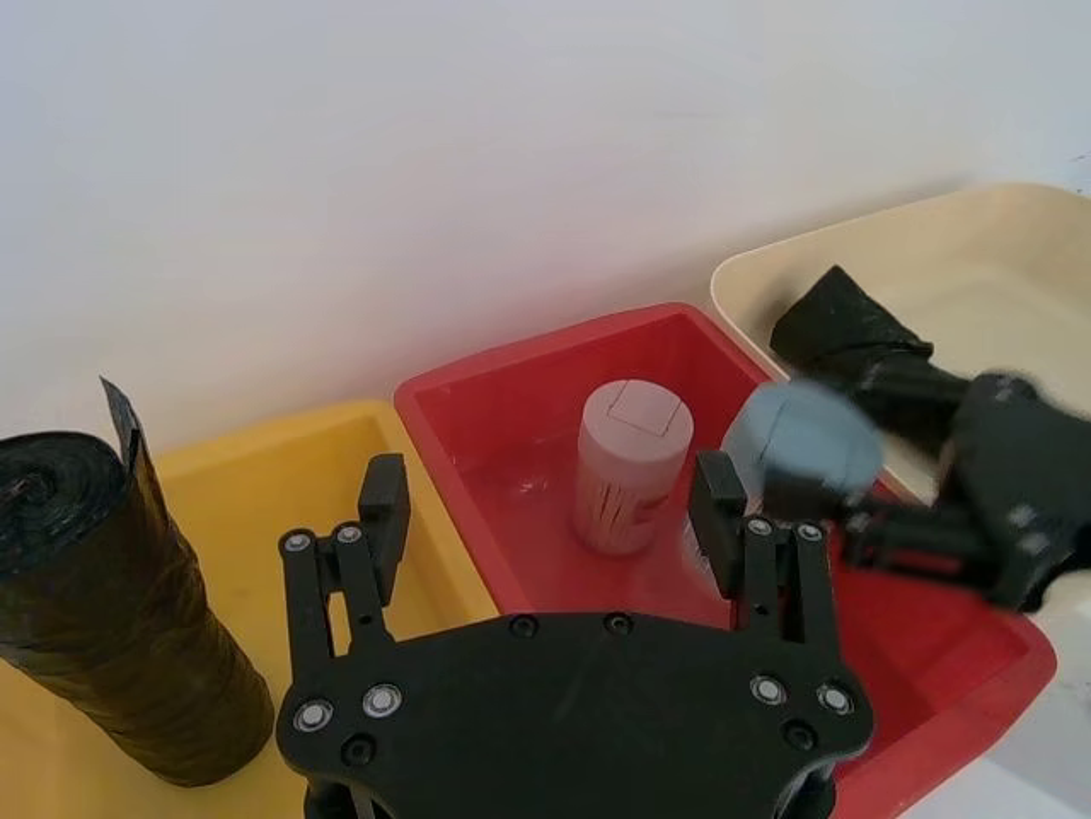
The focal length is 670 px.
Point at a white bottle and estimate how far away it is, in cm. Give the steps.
Location: (628, 466)
Endpoints: (576, 454), (677, 480)
Size in the image = √((677 - 576)² + (480 - 454)²) = 104 px
True size ≈ 4.8 cm
Distance from the camera = focal length × true size / size in the image = 670 × 4.8 / 104 = 30.9 cm
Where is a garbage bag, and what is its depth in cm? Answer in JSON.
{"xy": [846, 333], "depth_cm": 44.4}
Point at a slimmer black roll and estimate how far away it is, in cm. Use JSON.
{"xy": [103, 615], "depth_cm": 16.4}
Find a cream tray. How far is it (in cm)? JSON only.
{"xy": [1008, 258], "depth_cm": 58.1}
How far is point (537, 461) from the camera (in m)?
0.396
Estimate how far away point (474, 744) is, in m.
0.095
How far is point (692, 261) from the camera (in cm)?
44.2
